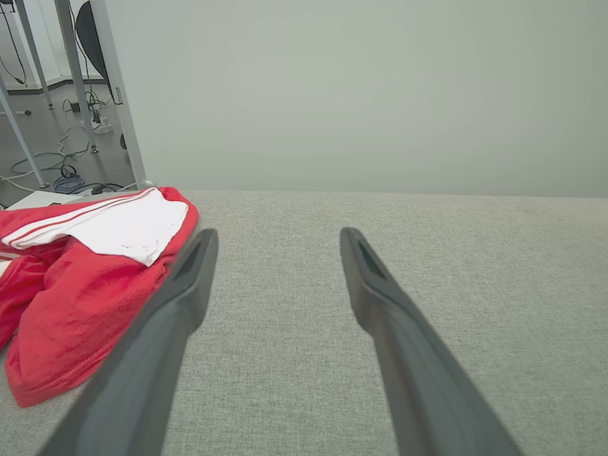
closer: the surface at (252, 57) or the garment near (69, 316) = garment near (69, 316)
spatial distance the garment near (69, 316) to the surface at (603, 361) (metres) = 0.405
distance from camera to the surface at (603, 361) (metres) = 0.260
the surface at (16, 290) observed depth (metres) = 0.214
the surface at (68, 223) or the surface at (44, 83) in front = surface at (68, 223)
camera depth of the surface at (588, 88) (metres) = 0.613
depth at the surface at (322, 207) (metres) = 0.419
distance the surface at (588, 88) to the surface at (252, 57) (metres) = 0.636
